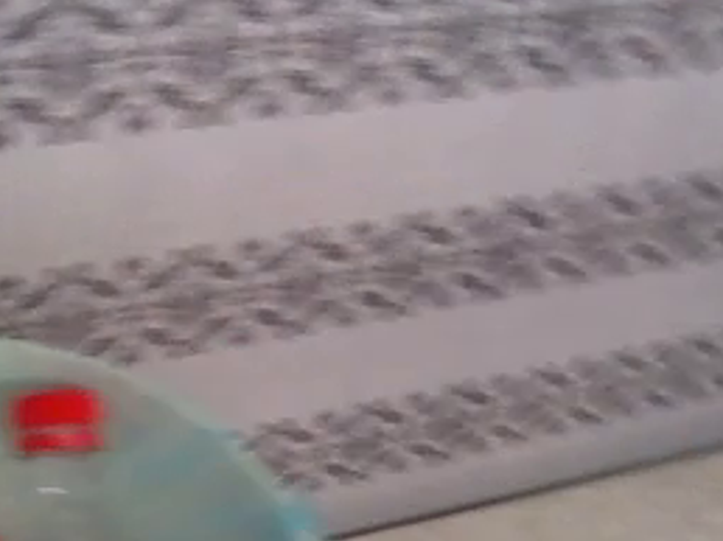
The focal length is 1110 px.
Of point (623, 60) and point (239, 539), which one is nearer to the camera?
point (239, 539)

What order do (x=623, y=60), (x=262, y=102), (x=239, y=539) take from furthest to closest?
(x=623, y=60) > (x=262, y=102) > (x=239, y=539)

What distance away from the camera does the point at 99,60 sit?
0.438 metres

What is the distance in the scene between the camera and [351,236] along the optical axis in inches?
21.97

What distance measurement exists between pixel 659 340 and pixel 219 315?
31.9 cm

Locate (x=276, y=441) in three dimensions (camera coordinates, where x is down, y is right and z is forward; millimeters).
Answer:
(99, -50, 631)

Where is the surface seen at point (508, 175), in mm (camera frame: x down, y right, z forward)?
(-47, 73, 581)

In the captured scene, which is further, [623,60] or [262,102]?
[623,60]

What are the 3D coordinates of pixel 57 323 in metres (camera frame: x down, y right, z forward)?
(0.025, -0.144, 0.509)

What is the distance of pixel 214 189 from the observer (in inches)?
19.78

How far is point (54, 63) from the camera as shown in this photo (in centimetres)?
43.0

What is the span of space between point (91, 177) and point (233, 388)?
0.165 meters

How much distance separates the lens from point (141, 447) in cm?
35.6

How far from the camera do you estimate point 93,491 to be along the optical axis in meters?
0.366

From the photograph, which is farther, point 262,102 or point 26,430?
point 262,102

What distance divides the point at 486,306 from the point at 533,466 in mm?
175

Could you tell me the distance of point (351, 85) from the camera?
1.647ft

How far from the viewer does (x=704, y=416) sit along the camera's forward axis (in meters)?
0.819

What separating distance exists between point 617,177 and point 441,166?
0.115 metres

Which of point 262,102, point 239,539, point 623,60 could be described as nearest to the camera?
point 239,539

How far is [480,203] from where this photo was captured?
58.4 cm

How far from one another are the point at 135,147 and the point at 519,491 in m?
0.421

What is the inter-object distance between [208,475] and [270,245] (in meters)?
0.209
